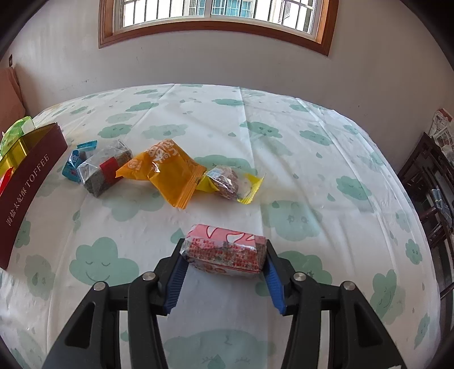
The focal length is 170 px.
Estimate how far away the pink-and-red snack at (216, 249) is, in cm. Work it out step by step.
Physical size ≈ 5.0 cm
Endpoints: (182, 243), (264, 259)
Size in pixels = √((264 - 182)² + (259 - 243)²) = 84 px
Distance = focal length · physical size / size in pixels = 170 · 5.0 / 84 = 10.1 cm
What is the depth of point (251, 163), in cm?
19.7
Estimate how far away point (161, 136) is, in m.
0.22
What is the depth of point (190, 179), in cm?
15.5
